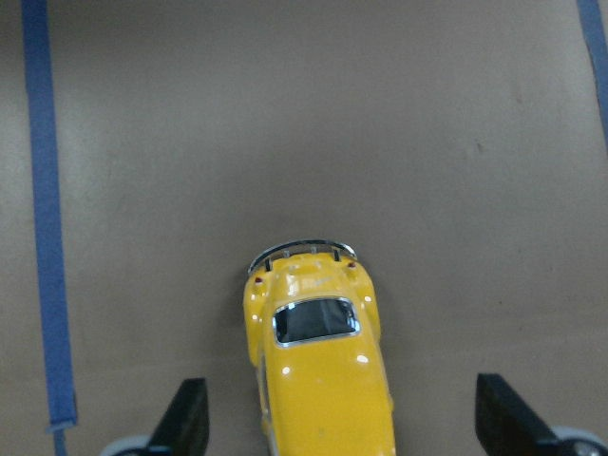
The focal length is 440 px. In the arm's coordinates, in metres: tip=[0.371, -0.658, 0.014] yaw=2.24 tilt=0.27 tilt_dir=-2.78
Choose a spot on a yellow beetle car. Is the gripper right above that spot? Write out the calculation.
Yellow beetle car: at (309, 299)
Where the gripper would land: (338, 387)
Error right in the image ≈ -0.011 m
Error up in the image ≈ 0.031 m
Image right, in the arm's axes = (cos(yaw), sin(yaw)) = (cos(2.24), sin(2.24)) = (-0.620, 0.784)
Image up, in the arm's axes = (-sin(yaw), cos(yaw)) = (-0.784, -0.620)
Move = error right × image right + error up × image up = -0.011 × (-0.620, 0.784) + 0.031 × (-0.784, -0.620) = (-0.017, -0.028) m
Goal = tip + move = (0.371, -0.658) + (-0.017, -0.028) = (0.354, -0.686) m
Length of the move = √((-0.017)² + (-0.028)²) = 0.033 m
Lined up (within 0.02 m)? 0.033 ≥ 0.02, so no
